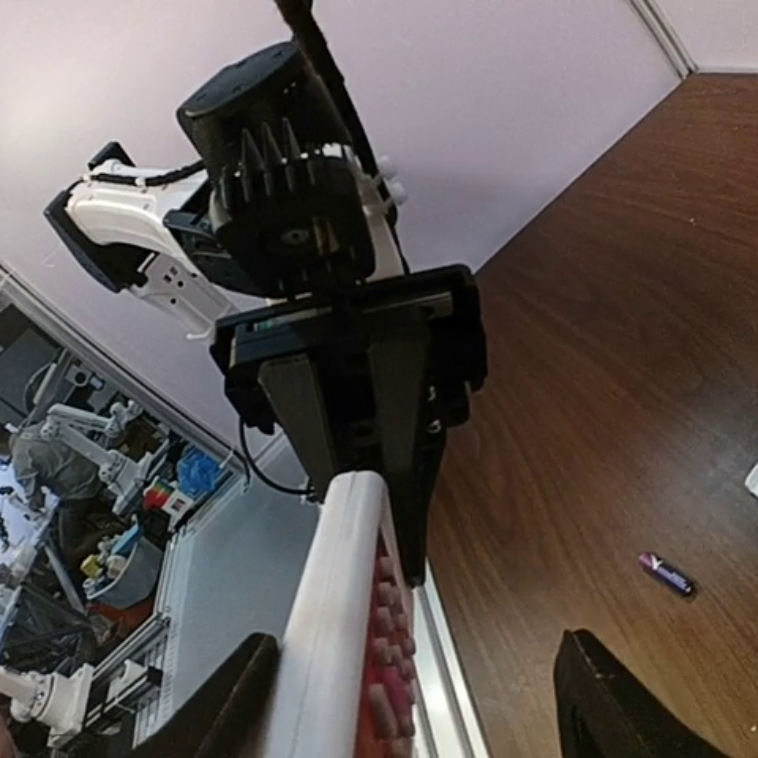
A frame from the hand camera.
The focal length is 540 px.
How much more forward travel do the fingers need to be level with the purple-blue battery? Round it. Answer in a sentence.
The axial distance from the jaws to the purple-blue battery is 0.17 metres.

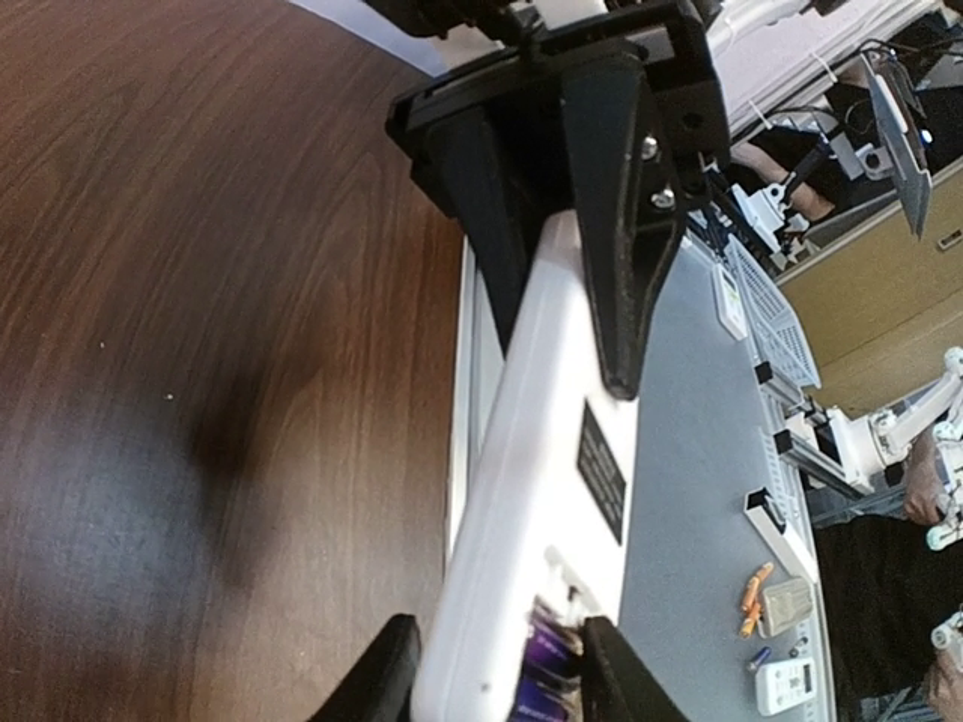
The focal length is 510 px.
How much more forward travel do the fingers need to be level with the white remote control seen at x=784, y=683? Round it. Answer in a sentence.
The axial distance from the jaws to the white remote control seen at x=784, y=683 is 0.15 metres.

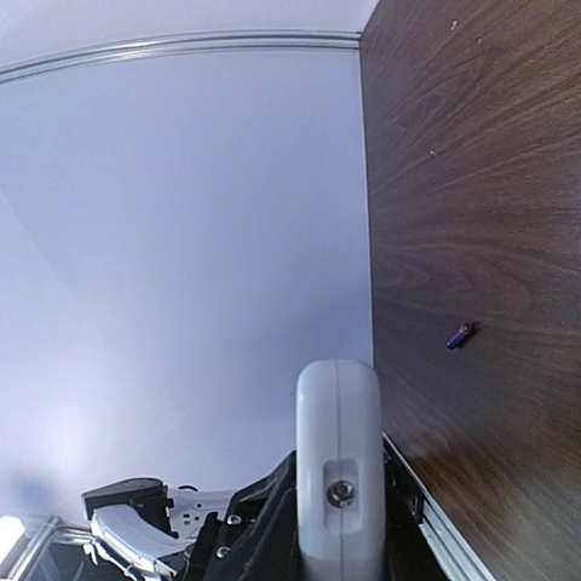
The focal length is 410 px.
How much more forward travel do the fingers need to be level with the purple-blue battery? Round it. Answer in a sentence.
The axial distance from the jaws to the purple-blue battery is 0.26 metres.

